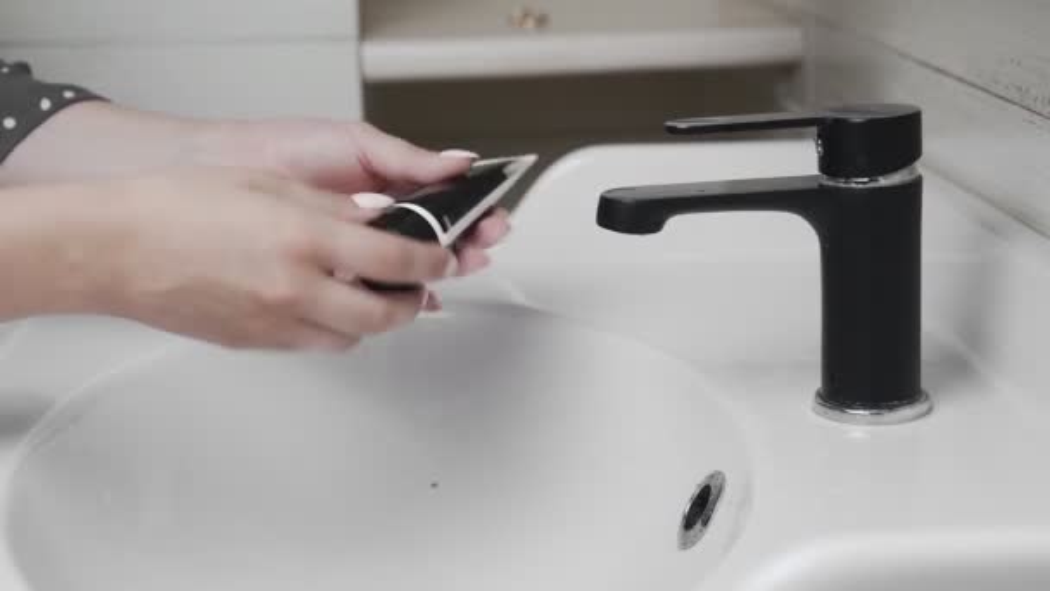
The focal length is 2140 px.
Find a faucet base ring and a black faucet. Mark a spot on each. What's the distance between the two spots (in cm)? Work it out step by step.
Faucet base ring: pixel (874, 413), depth ≈ 91.1 cm
Black faucet: pixel (847, 237), depth ≈ 89.4 cm
Gap across the image ≈ 7.6 cm
Depth gap = 91.1 - 89.4 = 1.7 cm
Total distance = sqrt(gap across the image^2 + depth gap^2) = sqrt(7.6^2 + 1.7^2) = 7.8 cm
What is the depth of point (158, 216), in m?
0.828
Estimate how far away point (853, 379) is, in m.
0.910
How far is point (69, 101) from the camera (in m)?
1.137
